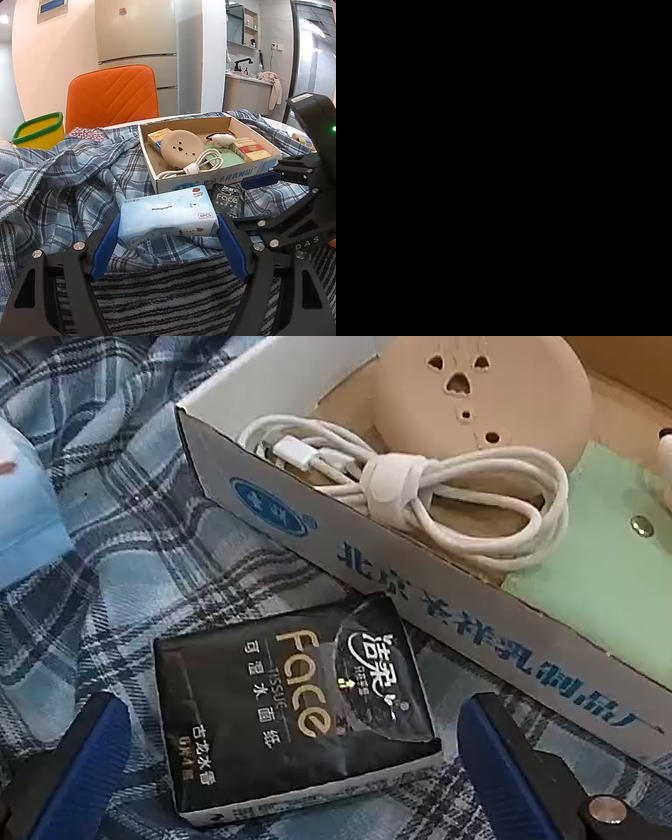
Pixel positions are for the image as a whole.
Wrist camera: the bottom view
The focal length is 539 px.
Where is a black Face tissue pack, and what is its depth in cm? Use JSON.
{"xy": [295, 702], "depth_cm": 12.5}
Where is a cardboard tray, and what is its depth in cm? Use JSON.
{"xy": [383, 571], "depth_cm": 14.5}
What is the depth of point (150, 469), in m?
0.20
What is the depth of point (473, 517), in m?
0.17
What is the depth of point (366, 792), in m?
0.13
